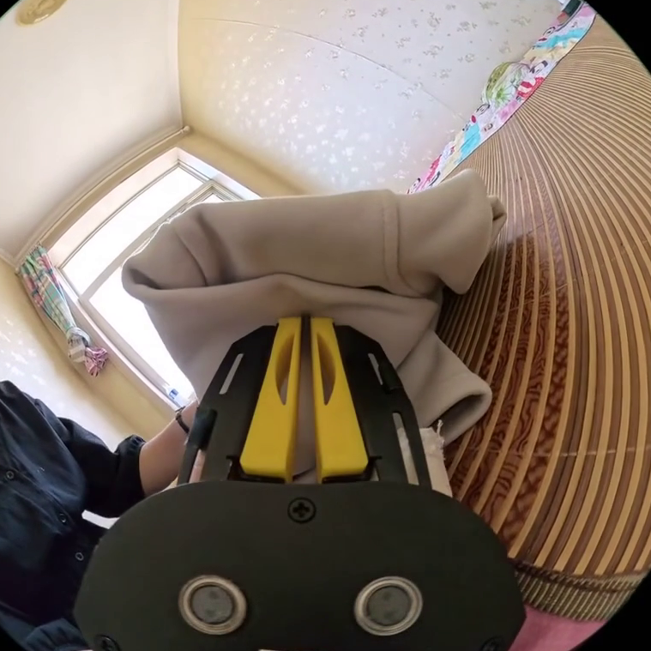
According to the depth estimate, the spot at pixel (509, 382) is 12 cm from the camera.
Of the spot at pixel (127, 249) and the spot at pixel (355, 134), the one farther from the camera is the spot at pixel (127, 249).
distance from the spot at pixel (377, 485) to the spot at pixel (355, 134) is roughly 192 cm
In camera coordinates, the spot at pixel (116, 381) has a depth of 132 cm.
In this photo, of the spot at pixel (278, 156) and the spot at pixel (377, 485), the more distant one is the spot at pixel (278, 156).
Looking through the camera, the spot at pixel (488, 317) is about 17 cm away.
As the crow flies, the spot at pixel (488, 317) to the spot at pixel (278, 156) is 230 cm.
